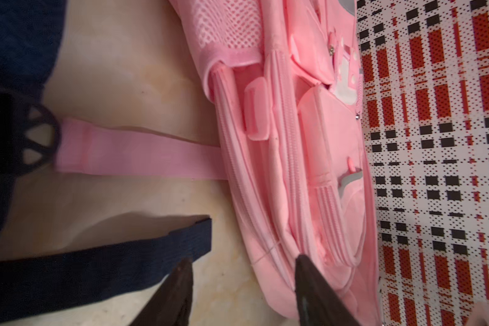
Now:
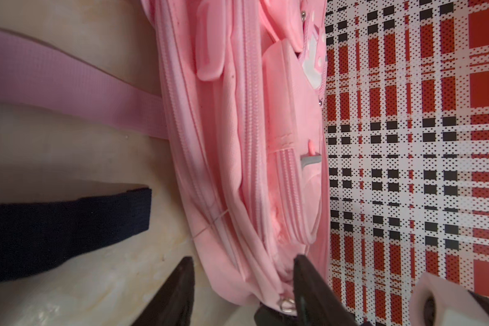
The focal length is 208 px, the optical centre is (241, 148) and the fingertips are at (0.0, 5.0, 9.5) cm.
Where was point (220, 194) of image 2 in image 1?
[273, 228]
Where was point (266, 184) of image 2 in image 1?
[310, 216]
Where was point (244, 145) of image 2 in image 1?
[289, 189]
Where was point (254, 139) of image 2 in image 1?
[297, 184]
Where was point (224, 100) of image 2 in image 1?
[270, 155]
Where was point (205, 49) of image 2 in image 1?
[253, 121]
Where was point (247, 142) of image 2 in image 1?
[291, 187]
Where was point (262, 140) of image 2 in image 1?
[303, 183]
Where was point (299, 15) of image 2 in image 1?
[327, 54]
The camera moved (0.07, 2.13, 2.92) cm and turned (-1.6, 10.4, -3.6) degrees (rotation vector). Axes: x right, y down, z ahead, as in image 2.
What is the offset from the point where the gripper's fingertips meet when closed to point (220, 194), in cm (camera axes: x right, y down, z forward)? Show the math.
In image 1: (273, 228)
Lens distortion: small, but non-square pixels can throw off triangulation
Estimated depth ≈ 11.9 cm
Right of the camera = (x - centre x) · depth / focal length = (220 - 241) · 11.9 / 208 = -1.2 cm
Down from the camera = (y - centre y) · depth / focal length = (194 - 148) · 11.9 / 208 = 2.6 cm
Offset = (right, down, depth) - fingertips = (-1.2, 2.6, 11.9) - (0.0, 5.0, 9.5) = (-1.2, -2.4, 2.4) cm
Would the fingertips close on that exact spot? no
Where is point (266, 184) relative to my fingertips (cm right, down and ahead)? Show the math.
In image 1: (310, 216)
Lens distortion: small, but non-square pixels can throw off triangulation
Estimated depth ≈ 11.6 cm
Right of the camera ≈ 1.4 cm
Down from the camera ≈ 1.8 cm
Offset = (right, down, depth) - fingertips = (1.4, 1.8, 11.6) - (0.0, 5.0, 9.5) = (1.4, -3.2, 2.1) cm
Would the fingertips close on that exact spot? no
